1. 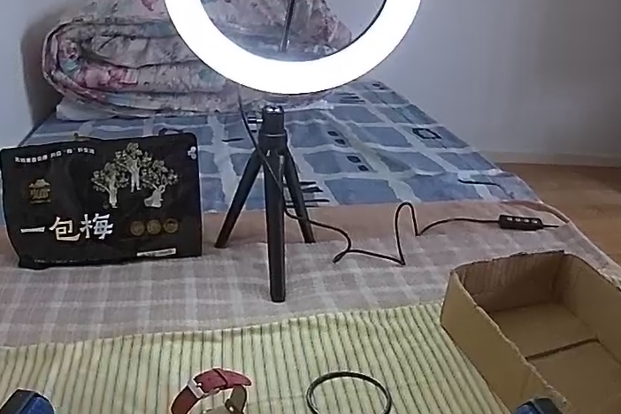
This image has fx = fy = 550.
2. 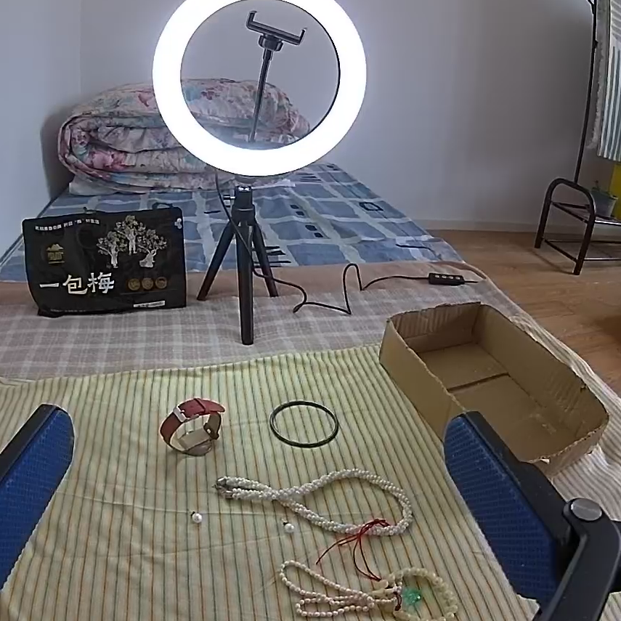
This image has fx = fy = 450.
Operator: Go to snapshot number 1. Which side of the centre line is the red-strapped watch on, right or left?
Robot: left
